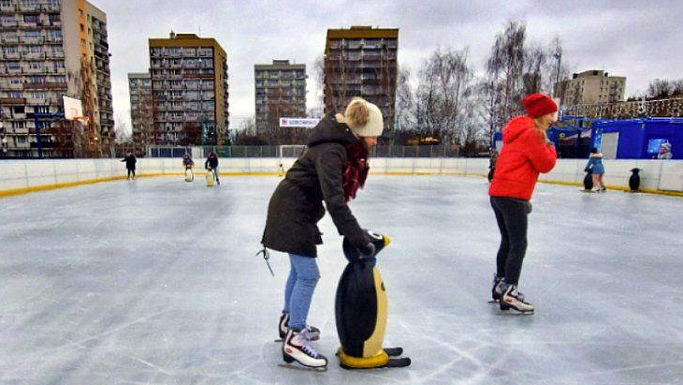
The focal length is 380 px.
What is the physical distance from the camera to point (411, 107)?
29.2 metres

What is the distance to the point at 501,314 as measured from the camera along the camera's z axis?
2.85 m

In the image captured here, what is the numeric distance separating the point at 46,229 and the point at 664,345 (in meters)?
6.84

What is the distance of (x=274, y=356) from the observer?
2.12 metres

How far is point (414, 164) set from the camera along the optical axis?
20.2 metres

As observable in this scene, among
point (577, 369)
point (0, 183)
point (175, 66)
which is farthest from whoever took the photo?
point (175, 66)

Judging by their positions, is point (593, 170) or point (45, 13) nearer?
point (593, 170)

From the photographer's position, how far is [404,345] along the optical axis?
2326 millimetres

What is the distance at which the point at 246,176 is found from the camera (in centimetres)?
1757

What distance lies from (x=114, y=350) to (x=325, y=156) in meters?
1.66

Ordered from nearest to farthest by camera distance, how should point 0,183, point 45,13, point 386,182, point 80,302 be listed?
point 80,302
point 0,183
point 386,182
point 45,13

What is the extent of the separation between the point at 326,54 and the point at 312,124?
19743mm

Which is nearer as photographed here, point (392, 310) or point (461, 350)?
point (461, 350)

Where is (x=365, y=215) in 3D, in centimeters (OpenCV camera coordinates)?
(35, 38, 683)

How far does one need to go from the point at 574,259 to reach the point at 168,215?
5.83 metres

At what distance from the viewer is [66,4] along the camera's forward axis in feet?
122

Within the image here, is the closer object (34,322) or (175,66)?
(34,322)

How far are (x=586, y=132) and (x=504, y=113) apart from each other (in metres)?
5.94

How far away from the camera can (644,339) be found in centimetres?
260

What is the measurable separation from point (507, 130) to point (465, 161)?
17956mm

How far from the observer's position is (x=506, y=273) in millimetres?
2857

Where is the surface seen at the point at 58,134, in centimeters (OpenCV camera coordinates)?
(-2599, -532, 3082)

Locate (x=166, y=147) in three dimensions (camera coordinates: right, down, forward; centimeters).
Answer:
(-911, -234, 1811)
